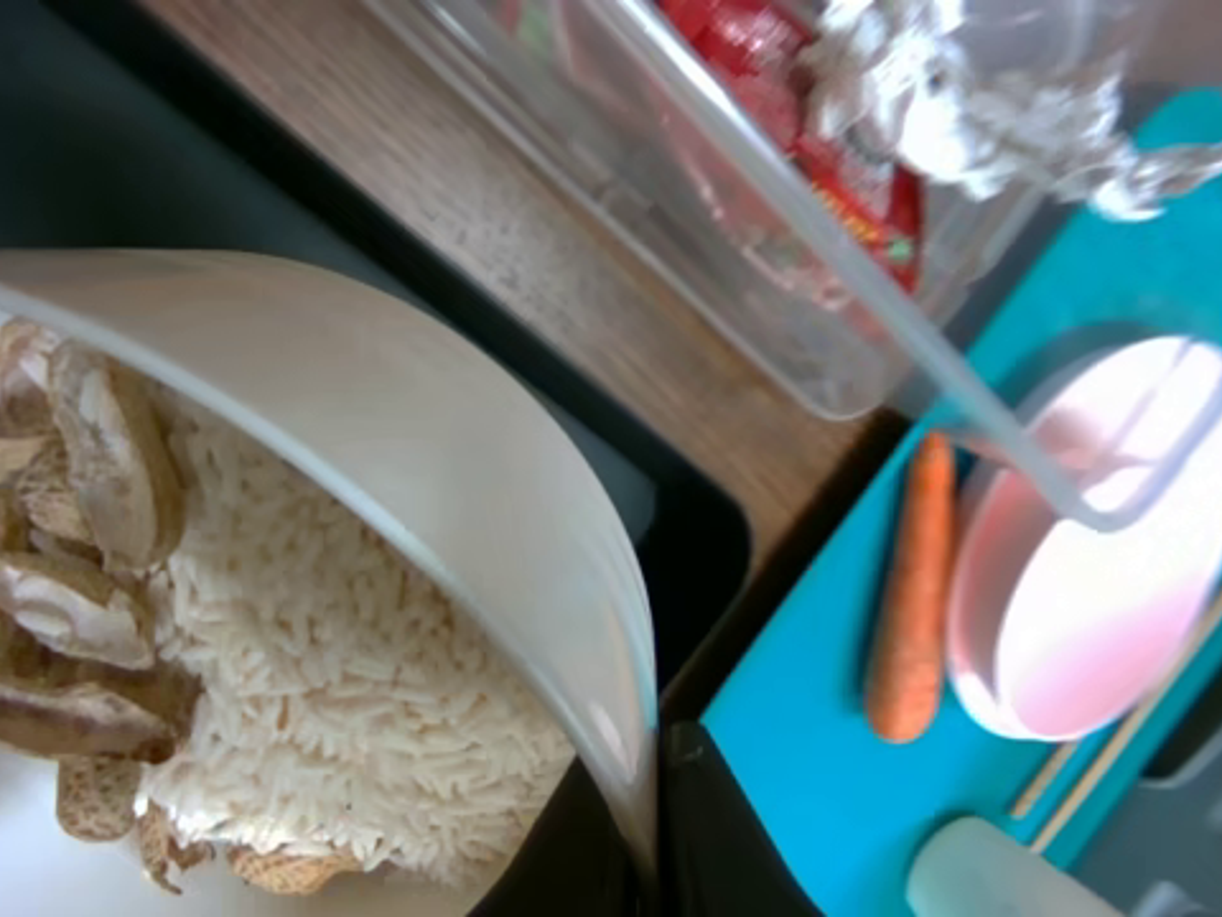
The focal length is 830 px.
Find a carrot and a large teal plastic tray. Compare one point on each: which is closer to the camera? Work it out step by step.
Carrot: at (907, 653), depth ≈ 30.8 cm
Large teal plastic tray: at (849, 793), depth ≈ 36.2 cm
Depths: 30.8 < 36.2
Closer to the camera: carrot
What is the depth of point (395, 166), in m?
0.20
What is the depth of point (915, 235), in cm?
23.1
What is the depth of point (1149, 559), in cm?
35.3
